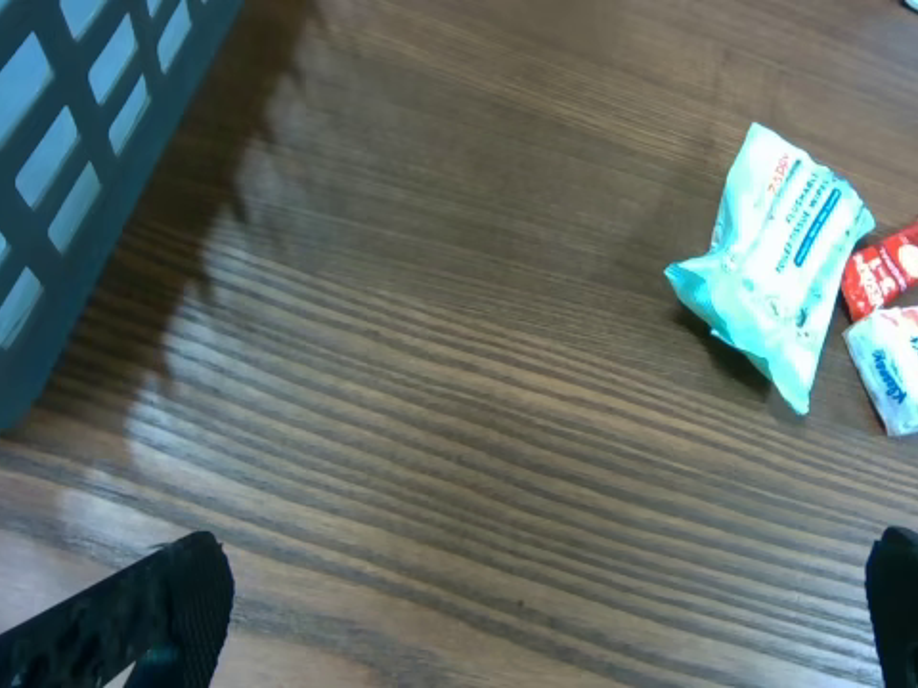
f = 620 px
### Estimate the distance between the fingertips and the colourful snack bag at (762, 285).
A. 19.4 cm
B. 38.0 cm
A. 19.4 cm

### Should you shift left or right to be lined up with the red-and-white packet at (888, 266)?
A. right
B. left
A. right

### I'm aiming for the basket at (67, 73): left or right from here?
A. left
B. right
A. left

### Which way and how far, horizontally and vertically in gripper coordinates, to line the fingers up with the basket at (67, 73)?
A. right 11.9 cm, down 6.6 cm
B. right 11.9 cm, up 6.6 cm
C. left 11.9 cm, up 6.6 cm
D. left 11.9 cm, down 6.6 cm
C. left 11.9 cm, up 6.6 cm

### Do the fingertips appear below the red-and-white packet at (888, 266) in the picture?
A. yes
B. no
A. yes

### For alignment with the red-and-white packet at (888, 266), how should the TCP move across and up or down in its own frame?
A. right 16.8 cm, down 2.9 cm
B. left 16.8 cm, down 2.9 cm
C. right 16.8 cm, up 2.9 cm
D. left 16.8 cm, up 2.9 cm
A. right 16.8 cm, down 2.9 cm

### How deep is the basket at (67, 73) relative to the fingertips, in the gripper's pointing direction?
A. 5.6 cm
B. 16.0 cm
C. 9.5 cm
C. 9.5 cm

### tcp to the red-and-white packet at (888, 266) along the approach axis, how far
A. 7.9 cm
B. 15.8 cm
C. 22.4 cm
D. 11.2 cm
C. 22.4 cm

